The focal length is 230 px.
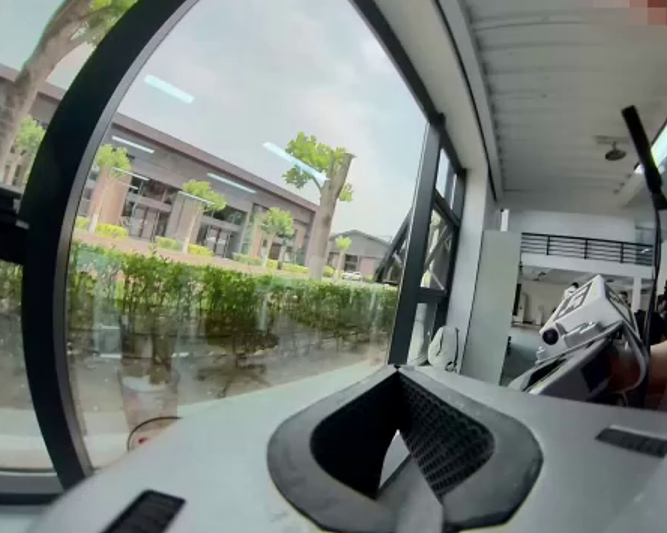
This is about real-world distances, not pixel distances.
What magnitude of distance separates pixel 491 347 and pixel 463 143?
1.82 metres

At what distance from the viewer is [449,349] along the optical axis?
162.7cm

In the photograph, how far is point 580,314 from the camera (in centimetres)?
13.2

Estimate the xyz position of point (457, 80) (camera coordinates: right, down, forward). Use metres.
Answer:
(0.714, -1.200, 1.031)

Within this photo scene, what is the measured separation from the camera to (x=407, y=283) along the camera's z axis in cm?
133.2

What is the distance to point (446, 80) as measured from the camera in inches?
42.02

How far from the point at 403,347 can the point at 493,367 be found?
99.6 cm

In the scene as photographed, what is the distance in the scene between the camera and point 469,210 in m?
1.84

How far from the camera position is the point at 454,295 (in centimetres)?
184.7

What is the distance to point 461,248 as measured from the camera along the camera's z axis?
72.96 inches

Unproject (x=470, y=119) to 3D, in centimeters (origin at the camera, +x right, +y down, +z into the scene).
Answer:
(97.2, -112.5, 129.3)

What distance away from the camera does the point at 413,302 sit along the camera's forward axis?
1315 mm

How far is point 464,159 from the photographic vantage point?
178.5cm

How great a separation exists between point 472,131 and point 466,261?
3.764ft

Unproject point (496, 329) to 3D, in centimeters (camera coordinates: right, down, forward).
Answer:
(134.7, 56.2, 155.8)
